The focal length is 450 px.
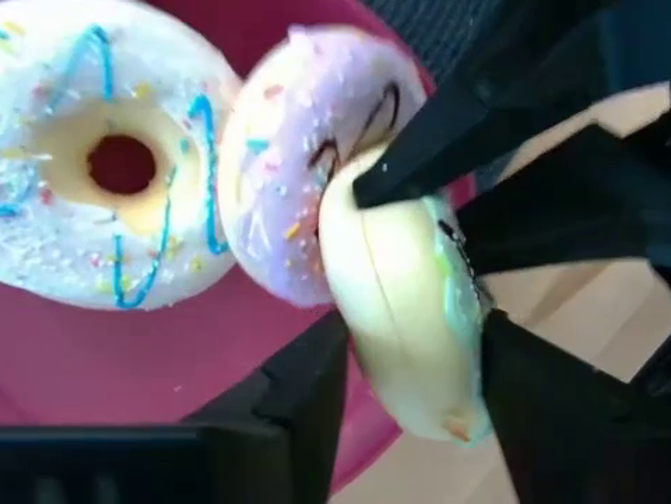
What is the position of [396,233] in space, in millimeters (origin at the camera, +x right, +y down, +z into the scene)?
(13, -4, 94)

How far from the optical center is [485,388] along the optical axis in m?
0.093

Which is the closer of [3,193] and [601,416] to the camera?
[601,416]

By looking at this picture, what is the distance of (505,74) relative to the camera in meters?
0.087

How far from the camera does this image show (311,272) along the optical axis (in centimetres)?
11.1

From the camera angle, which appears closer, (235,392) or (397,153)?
(235,392)

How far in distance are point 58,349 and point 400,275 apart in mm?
127

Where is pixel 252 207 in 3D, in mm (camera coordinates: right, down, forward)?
(-18, -10, 103)

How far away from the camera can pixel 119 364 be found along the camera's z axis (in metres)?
0.166

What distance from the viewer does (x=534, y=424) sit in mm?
72

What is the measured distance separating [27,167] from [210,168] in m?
0.041

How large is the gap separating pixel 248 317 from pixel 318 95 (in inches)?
4.00

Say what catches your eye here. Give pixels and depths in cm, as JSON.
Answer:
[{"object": "white donut", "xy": [74, 167], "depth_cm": 12.0}, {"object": "pink donut", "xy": [283, 154], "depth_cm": 10.1}]

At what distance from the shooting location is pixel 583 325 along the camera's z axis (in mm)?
263

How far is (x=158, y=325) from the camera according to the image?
0.168 metres

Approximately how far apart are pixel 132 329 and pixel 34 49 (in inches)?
3.65

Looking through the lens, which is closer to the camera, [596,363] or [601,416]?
[601,416]

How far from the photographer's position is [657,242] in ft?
0.335
